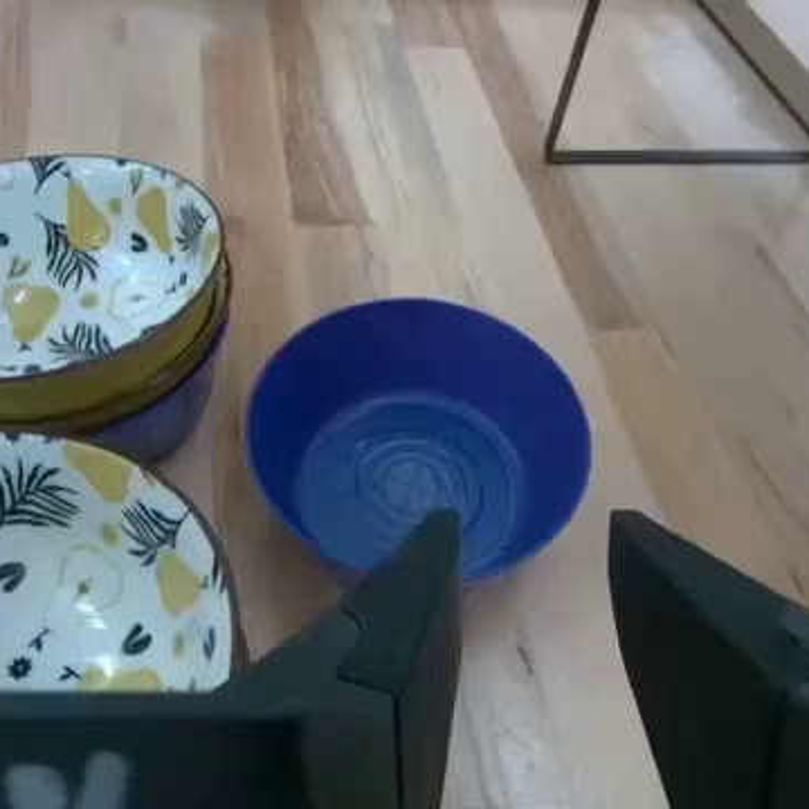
| fingertips to the solid blue mini bowl located at (414,407) | 203 millimetres |
| the patterned bowl located at (16,293) lateral offset from jaws | 186 millimetres left |
| forward reach from the jaw tips to the patterned bowl located at (16,293) | 184 millimetres |
